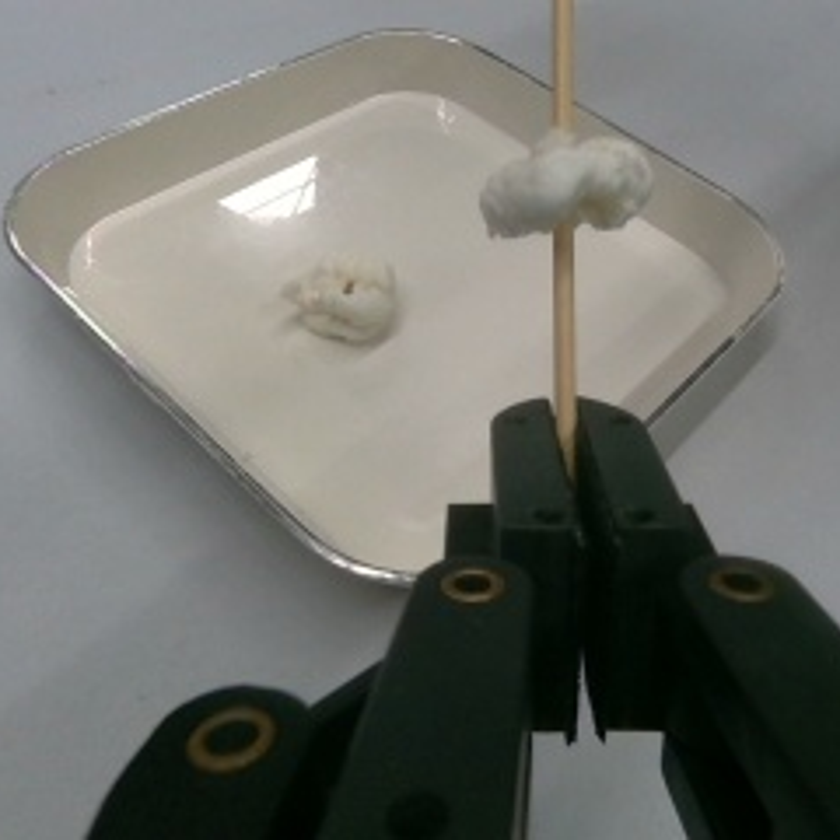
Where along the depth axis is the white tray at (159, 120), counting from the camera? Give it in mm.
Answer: Roughly 197 mm.
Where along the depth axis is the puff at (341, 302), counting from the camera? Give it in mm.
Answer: Roughly 175 mm.
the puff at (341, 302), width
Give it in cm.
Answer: Close to 2.4 cm.
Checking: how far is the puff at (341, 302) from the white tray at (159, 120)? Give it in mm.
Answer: About 76 mm apart.
